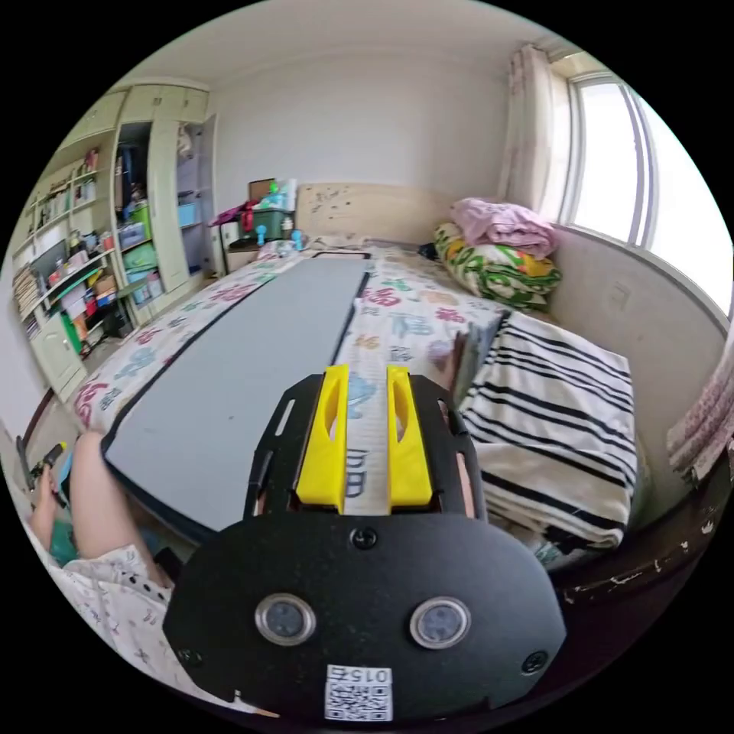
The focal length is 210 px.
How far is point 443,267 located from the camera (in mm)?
1622

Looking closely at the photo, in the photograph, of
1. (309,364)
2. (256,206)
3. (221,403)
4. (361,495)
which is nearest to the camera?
(361,495)

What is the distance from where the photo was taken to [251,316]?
0.696 metres

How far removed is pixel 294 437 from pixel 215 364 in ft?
1.848

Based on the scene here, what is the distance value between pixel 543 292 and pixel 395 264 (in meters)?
1.054

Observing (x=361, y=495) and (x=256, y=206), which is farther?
(x=256, y=206)

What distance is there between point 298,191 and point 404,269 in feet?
5.780

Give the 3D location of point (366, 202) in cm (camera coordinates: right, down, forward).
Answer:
(1.3, -182.2, 193.1)

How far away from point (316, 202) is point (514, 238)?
6.789 ft

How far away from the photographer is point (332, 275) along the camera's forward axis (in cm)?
111.1

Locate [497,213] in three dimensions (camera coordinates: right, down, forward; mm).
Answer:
(804, -948, 955)

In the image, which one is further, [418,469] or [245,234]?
[245,234]

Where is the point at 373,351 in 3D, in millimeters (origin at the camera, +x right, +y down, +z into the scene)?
(23, -52, 602)

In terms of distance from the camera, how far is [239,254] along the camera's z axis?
5.950ft

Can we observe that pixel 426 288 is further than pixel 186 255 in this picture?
No

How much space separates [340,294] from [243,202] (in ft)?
8.157

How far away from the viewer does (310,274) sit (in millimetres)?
1120

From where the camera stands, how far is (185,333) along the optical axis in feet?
2.015

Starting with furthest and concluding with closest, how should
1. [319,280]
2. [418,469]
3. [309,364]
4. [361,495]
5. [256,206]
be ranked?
1. [256,206]
2. [319,280]
3. [309,364]
4. [361,495]
5. [418,469]

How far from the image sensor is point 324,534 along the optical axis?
0.145 feet

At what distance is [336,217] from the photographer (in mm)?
2031

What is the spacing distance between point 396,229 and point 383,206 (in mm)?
298

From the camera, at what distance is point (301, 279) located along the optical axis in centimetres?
104.0
